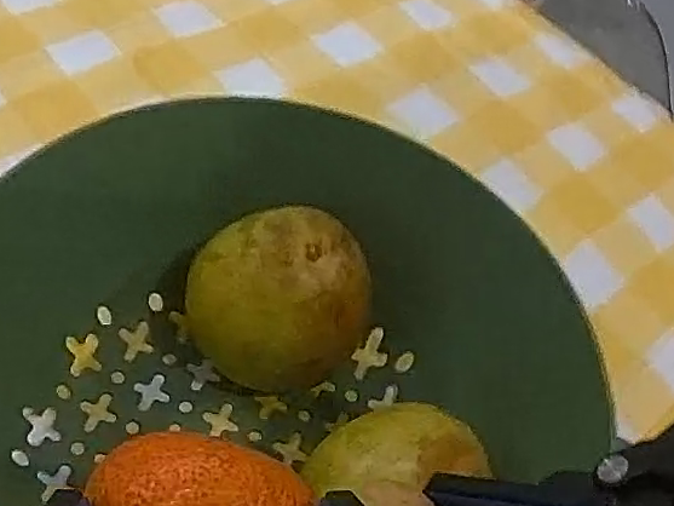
<question>How much is the width of the green-yellow pear (centimetres)?</question>
<answer>6.2</answer>
<question>What's the depth of the green colander bowl in this frame (centimetres)?</question>
<answer>29.4</answer>
